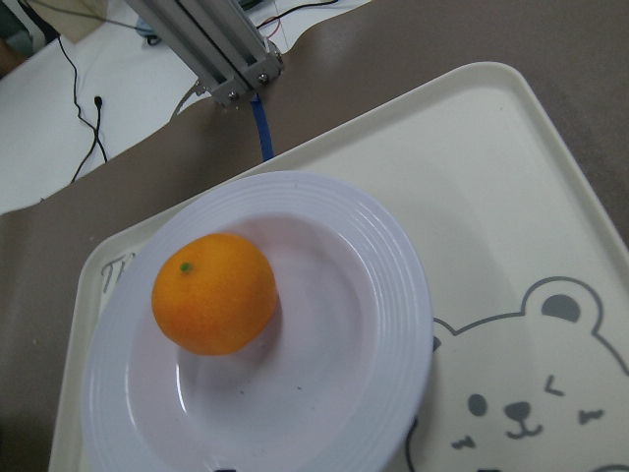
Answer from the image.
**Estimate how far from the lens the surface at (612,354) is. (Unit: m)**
approx. 0.205 meters

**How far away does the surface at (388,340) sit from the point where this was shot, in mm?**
approx. 211 millimeters

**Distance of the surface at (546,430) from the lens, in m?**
approx. 0.204 meters

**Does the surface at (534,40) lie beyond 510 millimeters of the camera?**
no

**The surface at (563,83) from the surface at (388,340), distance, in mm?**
approx. 197 millimeters

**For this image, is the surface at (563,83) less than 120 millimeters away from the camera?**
no

